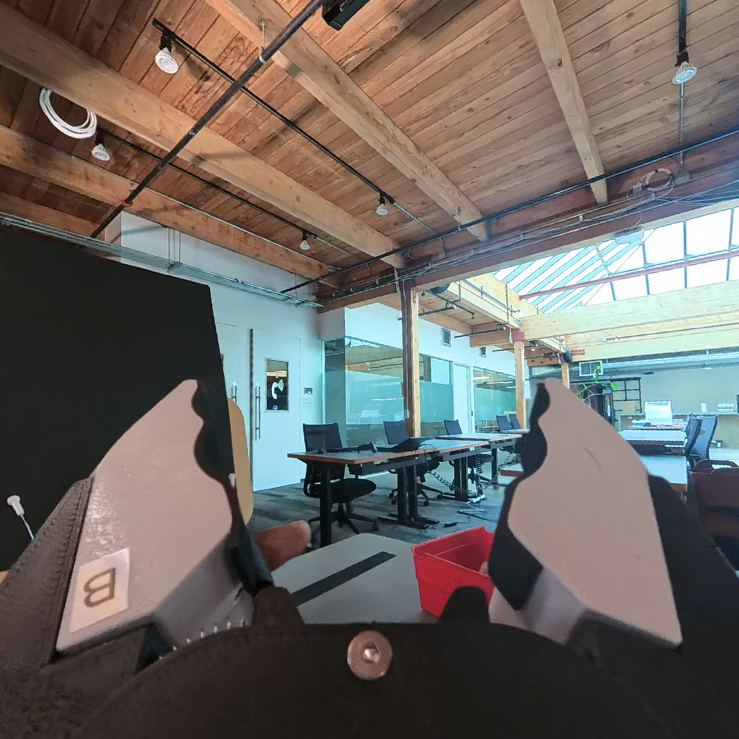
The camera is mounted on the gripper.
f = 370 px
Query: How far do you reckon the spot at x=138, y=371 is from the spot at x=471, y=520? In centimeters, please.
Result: I'd say 370.8cm.
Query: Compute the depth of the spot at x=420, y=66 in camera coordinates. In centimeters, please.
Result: 276.9cm or so.
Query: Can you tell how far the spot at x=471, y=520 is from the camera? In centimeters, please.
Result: 364.7cm, roughly.
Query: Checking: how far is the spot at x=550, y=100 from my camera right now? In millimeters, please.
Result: Roughly 3039mm.
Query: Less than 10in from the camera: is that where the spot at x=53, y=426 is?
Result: no
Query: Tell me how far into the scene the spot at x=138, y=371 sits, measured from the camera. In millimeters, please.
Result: 574mm from the camera.
